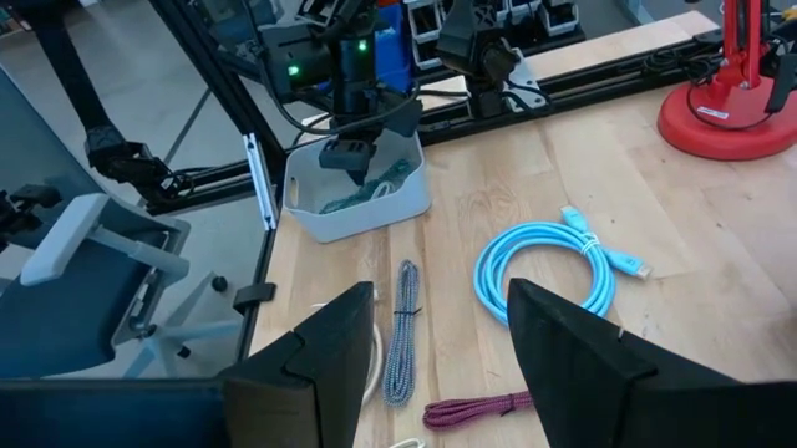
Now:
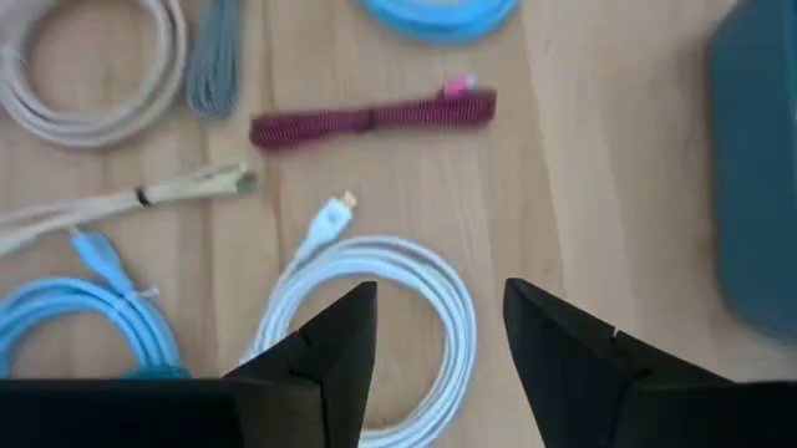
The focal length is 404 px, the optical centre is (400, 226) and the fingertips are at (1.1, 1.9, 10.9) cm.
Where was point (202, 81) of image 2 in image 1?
[391, 380]
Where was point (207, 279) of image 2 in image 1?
out of view
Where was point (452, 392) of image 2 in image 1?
out of view
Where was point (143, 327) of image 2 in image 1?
out of view
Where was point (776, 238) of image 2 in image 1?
out of view
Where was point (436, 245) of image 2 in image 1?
out of view
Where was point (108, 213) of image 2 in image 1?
out of view
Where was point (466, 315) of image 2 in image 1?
out of view
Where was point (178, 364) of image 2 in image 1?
out of view
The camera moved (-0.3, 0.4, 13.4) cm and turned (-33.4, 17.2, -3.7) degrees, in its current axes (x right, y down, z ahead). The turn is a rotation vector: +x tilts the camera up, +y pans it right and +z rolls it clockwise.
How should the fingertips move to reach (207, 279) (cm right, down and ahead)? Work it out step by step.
In image 1: out of view, so can't triangulate
Depth by eye ≈ 26.8 cm
Right of the camera = (x − centre x) × depth ÷ focal length = (207 − 400) × 26.8 ÷ 404 = -12.8 cm
Down from the camera = (y − centre y) × depth ÷ focal length = (279 − 226) × 26.8 ÷ 404 = 3.5 cm
Offset = (right, down, depth) − fingertips = (-12.8, 3.5, 26.8) − (1.1, 1.9, 10.9) = (-13.9, 1.6, 15.9) cm
Between the fingers? no
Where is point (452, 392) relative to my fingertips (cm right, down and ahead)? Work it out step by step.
In image 1: out of view, so can't triangulate
Depth by eye ≈ 25.1 cm
Right of the camera = (x − centre x) × depth ÷ focal length = (452 − 400) × 25.1 ÷ 404 = 3.2 cm
Down from the camera = (y − centre y) × depth ÷ focal length = (392 − 226) × 25.1 ÷ 404 = 10.3 cm
Offset = (right, down, depth) − fingertips = (3.2, 10.3, 25.1) − (1.1, 1.9, 10.9) = (2.1, 8.4, 14.2) cm
Between the fingers? no
